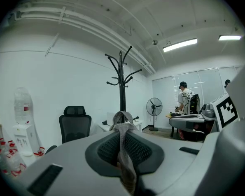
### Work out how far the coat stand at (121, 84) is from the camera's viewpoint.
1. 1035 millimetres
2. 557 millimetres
2.

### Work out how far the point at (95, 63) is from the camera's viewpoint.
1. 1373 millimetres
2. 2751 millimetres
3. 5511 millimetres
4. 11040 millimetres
1.

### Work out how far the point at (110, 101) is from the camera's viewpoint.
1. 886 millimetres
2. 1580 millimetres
2.

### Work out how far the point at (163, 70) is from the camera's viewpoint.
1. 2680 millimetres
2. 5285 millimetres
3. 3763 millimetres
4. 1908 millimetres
1.

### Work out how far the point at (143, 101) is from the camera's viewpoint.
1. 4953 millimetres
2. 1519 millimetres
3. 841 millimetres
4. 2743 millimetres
4.

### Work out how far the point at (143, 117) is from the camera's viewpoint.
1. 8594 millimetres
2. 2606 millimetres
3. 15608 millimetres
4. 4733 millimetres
2.

